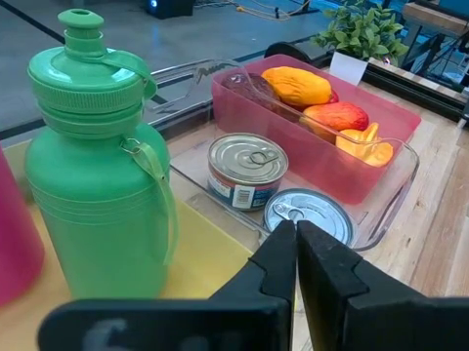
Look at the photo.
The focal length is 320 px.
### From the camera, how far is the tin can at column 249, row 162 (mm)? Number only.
339

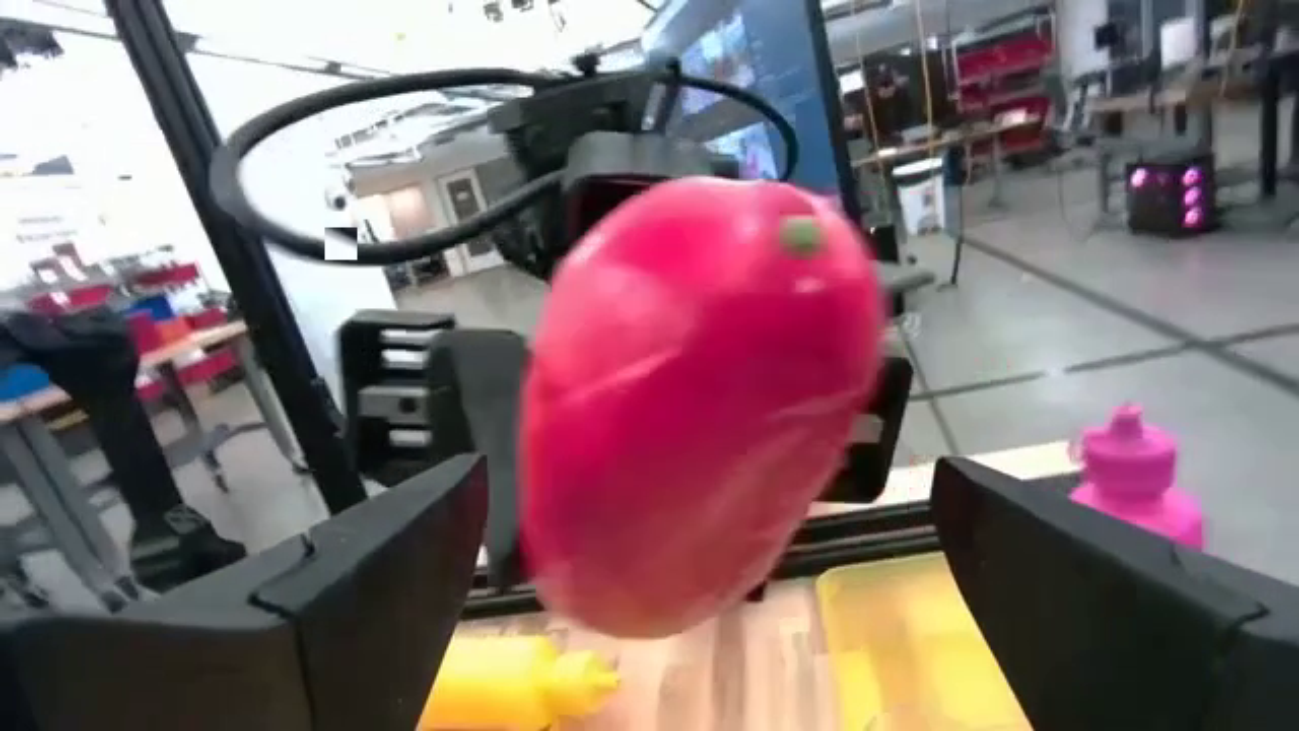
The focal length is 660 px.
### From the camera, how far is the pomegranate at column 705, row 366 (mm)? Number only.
91

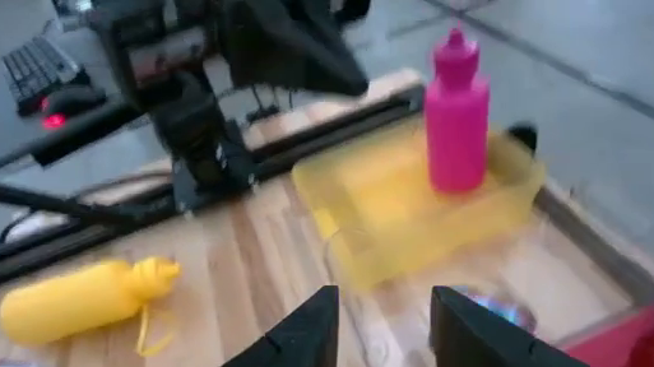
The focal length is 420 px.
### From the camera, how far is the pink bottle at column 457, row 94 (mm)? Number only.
449

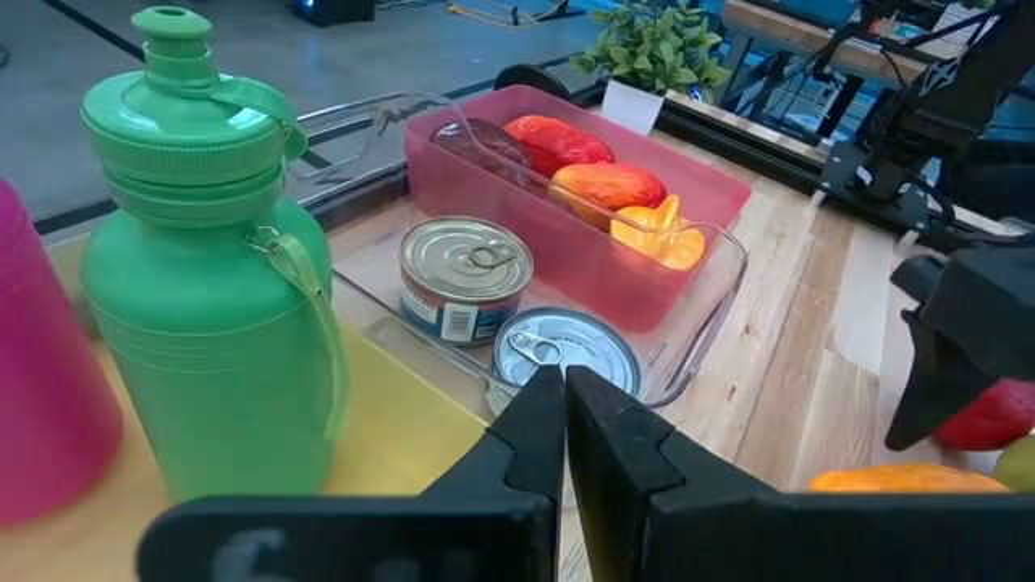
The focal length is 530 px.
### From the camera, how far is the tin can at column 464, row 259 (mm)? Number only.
340

